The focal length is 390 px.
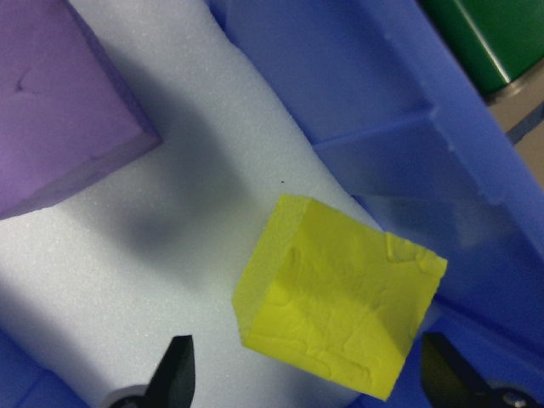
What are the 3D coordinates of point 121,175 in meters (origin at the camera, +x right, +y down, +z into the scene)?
(-0.073, -0.014, 0.187)

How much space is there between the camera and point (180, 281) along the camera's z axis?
0.194 m

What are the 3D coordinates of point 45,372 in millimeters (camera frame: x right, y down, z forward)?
(-108, 79, 184)

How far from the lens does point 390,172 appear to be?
0.460ft

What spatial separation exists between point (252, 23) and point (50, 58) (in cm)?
7.4

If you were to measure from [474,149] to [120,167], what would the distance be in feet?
0.474

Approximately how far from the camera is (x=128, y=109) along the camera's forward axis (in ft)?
0.426

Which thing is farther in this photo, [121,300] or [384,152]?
[121,300]

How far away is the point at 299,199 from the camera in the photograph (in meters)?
0.157

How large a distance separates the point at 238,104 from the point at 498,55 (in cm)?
12.0

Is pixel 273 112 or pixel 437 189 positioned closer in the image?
pixel 437 189

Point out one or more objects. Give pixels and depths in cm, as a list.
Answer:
- yellow block (340, 319): 14.5 cm
- white foam liner (171, 256): 19.3 cm

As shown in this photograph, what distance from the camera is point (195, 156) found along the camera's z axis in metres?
0.192

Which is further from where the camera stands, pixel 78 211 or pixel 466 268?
pixel 78 211

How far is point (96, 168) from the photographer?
14.8cm

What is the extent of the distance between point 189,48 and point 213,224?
86 mm

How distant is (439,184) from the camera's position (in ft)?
0.384

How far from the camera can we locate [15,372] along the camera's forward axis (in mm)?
171
